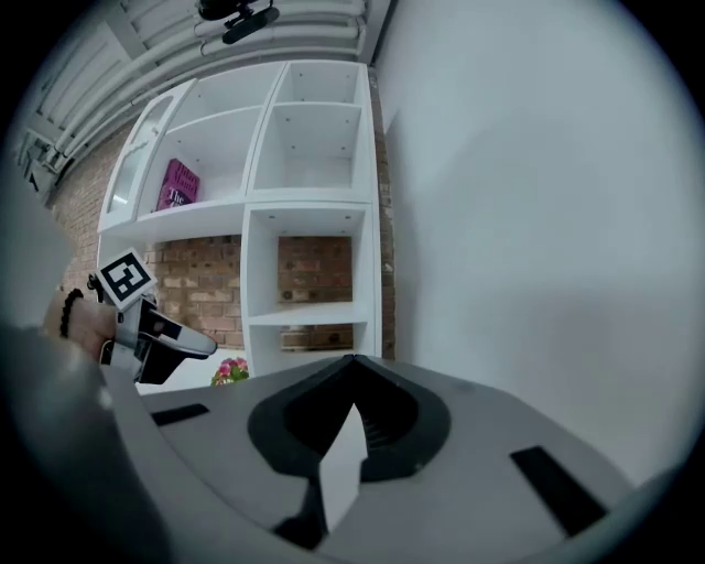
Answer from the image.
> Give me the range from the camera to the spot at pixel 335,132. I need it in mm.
465 mm
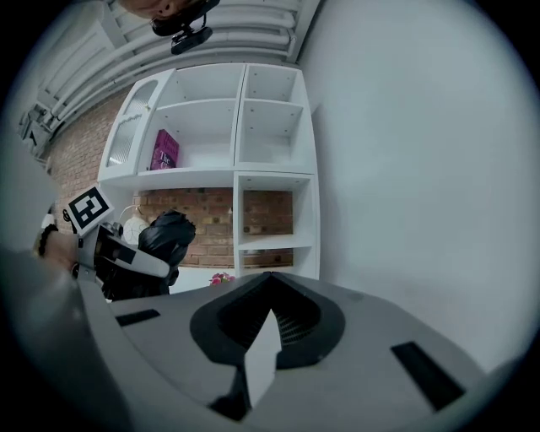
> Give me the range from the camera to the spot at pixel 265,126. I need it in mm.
606 mm
